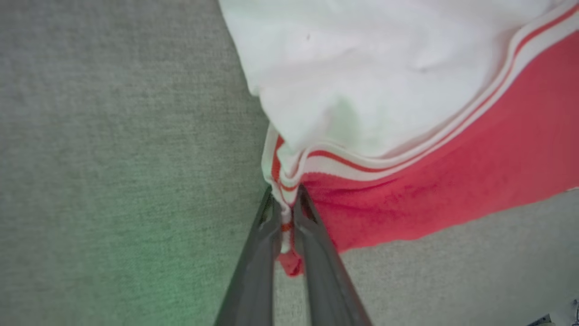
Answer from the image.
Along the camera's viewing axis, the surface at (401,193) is 0.098 meters out.
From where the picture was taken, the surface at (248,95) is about 0.078 meters away.
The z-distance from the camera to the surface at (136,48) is 0.071 meters.
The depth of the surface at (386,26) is 0.080 meters.
